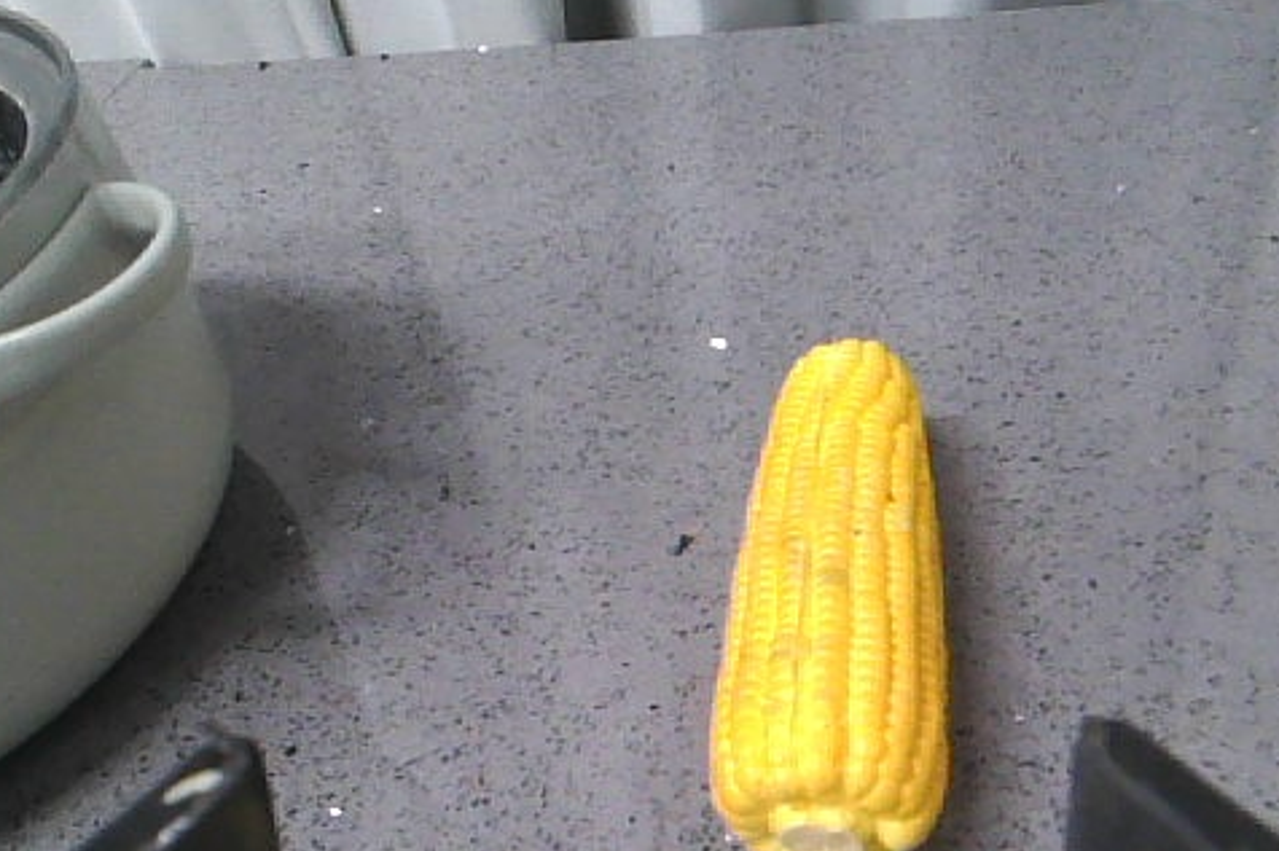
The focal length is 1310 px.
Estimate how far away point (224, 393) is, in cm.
39.0
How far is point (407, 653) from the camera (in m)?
0.361
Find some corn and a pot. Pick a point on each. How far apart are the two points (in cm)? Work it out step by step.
Corn: pixel (828, 704), depth: about 27.2 cm
Pot: pixel (12, 387), depth: about 28.1 cm
Gap across the image: about 18.4 cm
Depth gap = 28.1 - 27.2 = 0.9 cm
Total distance = sqrt(gap across the image^2 + depth gap^2) = sqrt(18.4^2 + 0.9^2) = 18.4 cm
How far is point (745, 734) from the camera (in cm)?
27.5
